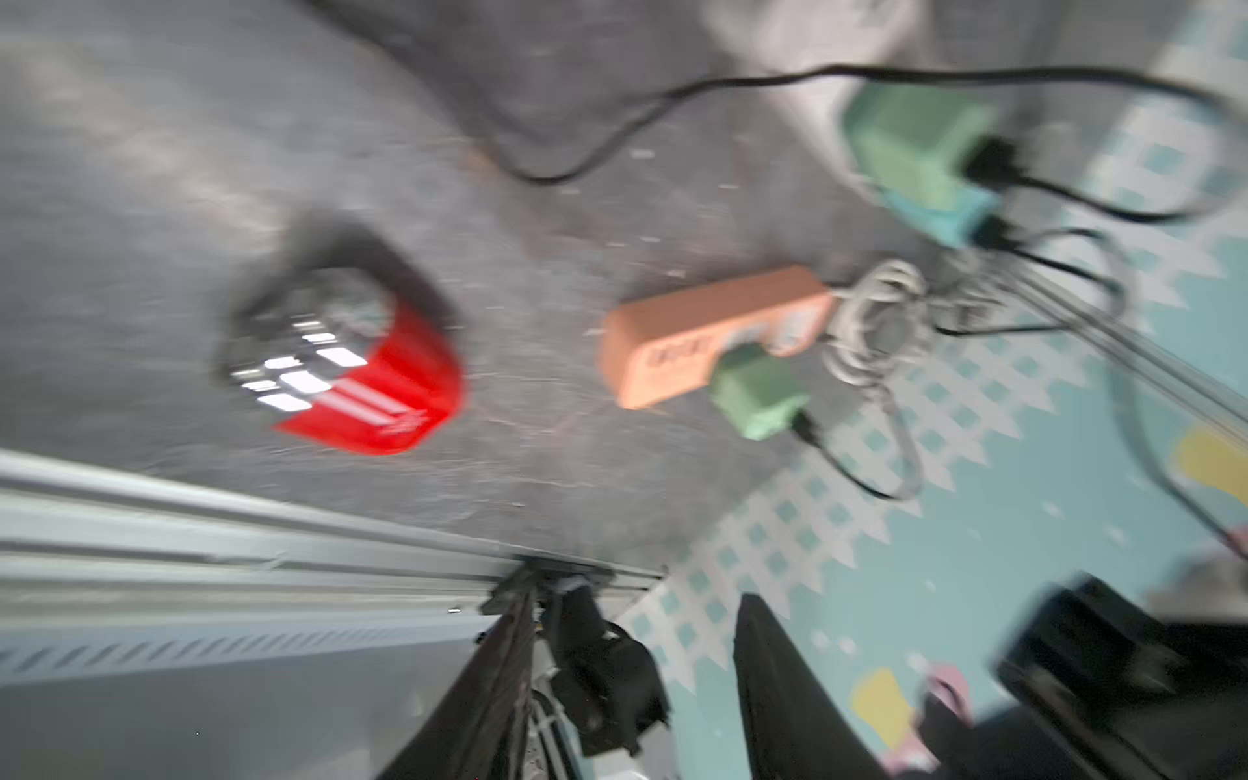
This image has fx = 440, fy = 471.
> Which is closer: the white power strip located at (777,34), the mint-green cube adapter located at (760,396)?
The white power strip
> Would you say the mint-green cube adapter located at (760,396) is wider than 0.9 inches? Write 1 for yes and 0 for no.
1
